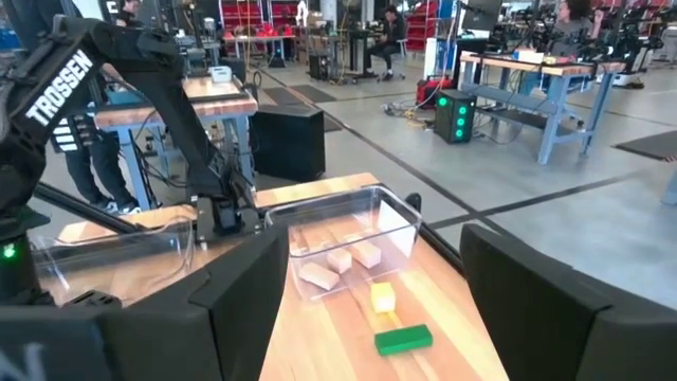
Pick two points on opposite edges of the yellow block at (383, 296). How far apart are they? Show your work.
Real size ≈ 4.3 cm
Endpoints: (383, 283), (383, 312)
Size in the image = 312 - 283 = 29 px
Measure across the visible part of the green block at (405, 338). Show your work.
Real size ≈ 7.9 cm
Endpoints: (375, 345), (431, 333)
Size in the image = √((431 - 375)² + (345 - 333)²) = 57 px
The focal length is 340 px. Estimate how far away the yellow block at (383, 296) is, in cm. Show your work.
Distance from the camera = focal length · real size / size in the image = 340 · 4.3 / 29 = 50.4 cm
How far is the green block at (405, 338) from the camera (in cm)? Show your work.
Distance from the camera = focal length · real size / size in the image = 340 · 7.9 / 57 = 47.1 cm
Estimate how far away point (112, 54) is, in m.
0.39
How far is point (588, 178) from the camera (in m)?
2.81
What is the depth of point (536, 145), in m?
3.51
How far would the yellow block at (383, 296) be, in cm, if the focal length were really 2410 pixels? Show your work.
Distance from the camera = focal length · real size / size in the image = 2410 · 4.3 / 29 = 357.3 cm
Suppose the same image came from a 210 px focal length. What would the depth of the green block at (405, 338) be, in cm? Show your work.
Distance from the camera = focal length · real size / size in the image = 210 · 7.9 / 57 = 29.1 cm
